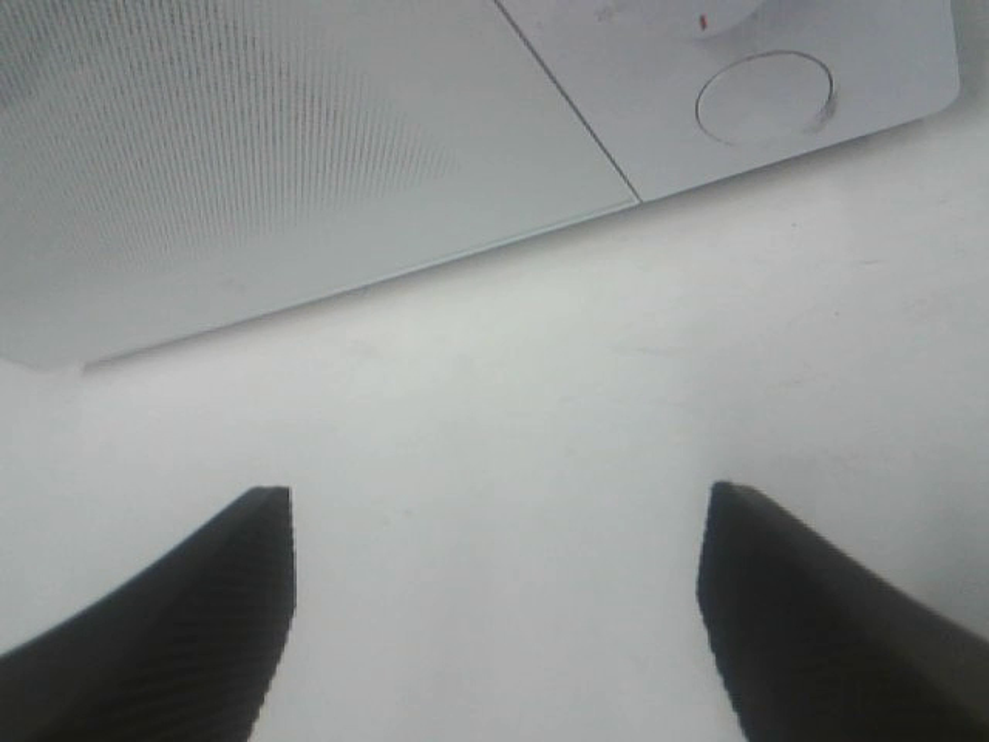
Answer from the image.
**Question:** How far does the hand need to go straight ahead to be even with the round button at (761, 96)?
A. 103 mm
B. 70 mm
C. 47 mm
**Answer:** A

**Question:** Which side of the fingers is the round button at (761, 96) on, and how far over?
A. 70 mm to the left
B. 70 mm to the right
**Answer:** B

